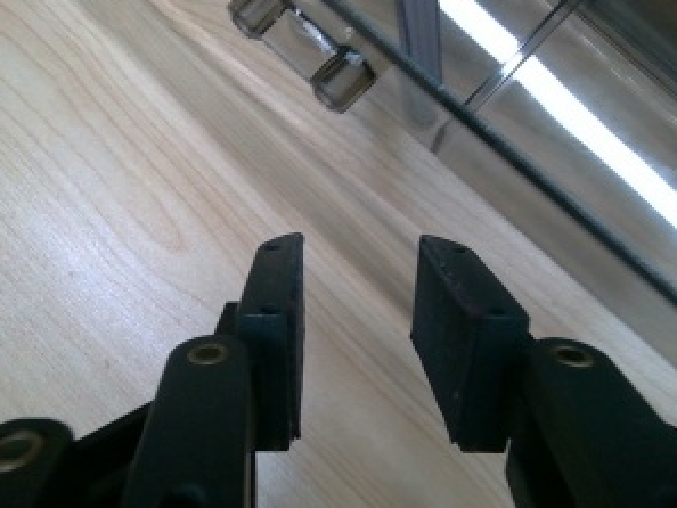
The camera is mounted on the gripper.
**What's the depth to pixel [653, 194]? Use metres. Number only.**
0.147

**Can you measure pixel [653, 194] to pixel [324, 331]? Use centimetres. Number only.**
10.3

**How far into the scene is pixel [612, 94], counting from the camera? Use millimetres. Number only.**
151

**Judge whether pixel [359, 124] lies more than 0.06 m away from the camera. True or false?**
True

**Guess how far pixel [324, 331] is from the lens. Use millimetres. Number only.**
142

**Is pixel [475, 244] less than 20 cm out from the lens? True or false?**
True

